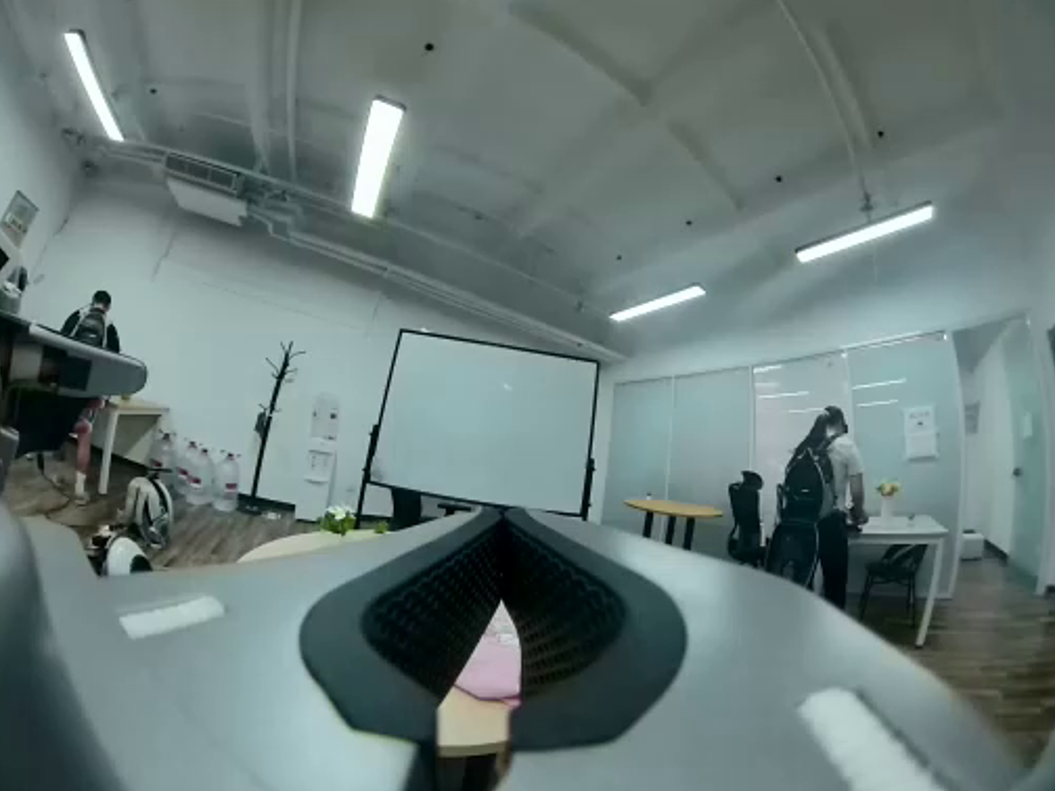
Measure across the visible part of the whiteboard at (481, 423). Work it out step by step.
True size ~ 119.2 cm
Opposite edges: (381, 408), (592, 440)
Size in the image = sqrt((592 - 381)**2 + (440 - 408)**2) = 213 px
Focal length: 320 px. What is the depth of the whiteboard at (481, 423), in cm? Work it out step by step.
Depth = focal length * true size / size in the image = 320 * 119.2 / 213 = 179.1 cm
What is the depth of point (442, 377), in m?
1.745
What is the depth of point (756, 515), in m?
2.200
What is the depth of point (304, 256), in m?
3.282
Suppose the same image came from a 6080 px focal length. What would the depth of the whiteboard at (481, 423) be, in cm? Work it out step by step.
Depth = focal length * true size / size in the image = 6080 * 119.2 / 213 = 3402.5 cm
